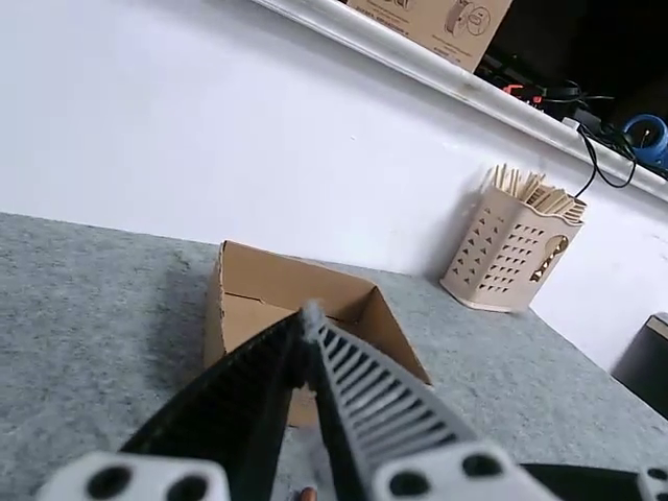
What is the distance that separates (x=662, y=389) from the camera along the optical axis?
43.36 inches

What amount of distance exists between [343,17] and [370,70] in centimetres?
7.6

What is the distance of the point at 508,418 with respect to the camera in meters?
0.436

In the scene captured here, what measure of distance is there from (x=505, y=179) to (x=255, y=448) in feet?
2.068

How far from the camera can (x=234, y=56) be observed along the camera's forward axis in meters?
0.432

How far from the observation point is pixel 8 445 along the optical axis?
22.8cm

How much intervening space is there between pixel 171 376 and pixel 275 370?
0.242 metres

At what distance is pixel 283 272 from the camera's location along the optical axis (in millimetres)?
432

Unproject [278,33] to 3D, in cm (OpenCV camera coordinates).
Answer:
(-5.3, -20.1, 43.9)

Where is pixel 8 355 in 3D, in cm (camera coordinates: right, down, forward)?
(-19.2, 6.2, 27.7)

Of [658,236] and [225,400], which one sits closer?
[225,400]

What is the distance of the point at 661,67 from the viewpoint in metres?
1.013

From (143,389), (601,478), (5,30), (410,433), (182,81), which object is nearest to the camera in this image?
(410,433)

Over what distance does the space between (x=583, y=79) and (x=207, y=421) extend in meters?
1.141

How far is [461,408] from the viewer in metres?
0.418

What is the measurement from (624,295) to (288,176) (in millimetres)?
802

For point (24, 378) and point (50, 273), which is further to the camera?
point (50, 273)

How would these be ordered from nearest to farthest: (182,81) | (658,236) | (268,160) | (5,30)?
(5,30) → (182,81) → (268,160) → (658,236)

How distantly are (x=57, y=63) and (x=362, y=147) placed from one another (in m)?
0.303

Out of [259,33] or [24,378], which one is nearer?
[24,378]

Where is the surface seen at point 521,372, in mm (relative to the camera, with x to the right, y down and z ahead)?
(211, 138, 533)

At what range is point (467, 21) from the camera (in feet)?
1.828

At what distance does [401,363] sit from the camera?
0.380 metres
